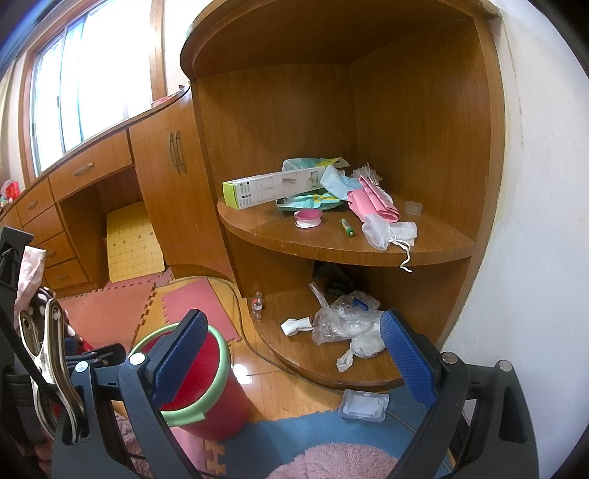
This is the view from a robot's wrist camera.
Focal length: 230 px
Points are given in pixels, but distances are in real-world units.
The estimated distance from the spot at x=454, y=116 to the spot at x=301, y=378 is 71 cm.
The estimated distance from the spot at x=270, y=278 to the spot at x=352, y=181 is 43 cm.
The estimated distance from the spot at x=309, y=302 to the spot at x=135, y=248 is 112 cm.
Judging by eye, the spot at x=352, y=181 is 39 cm from the camera.
